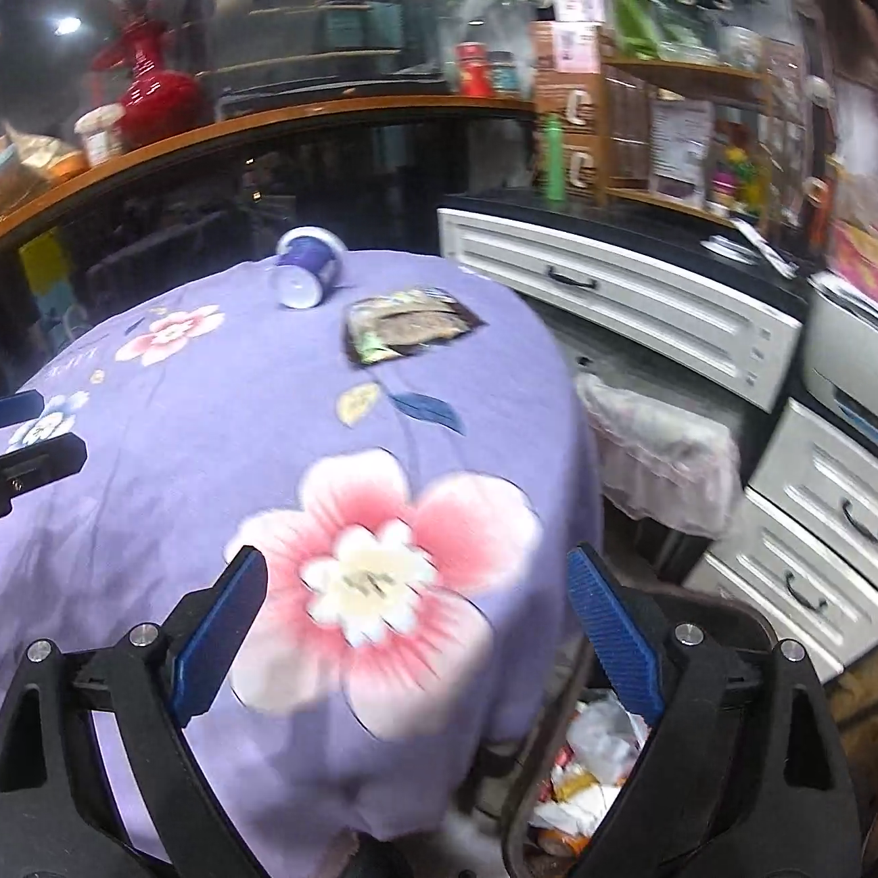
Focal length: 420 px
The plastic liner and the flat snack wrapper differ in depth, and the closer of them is the flat snack wrapper.
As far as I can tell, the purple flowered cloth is 254 millimeters from the camera.
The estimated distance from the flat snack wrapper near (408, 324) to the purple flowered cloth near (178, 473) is 221 millimeters.
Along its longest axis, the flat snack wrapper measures 120 millimeters.
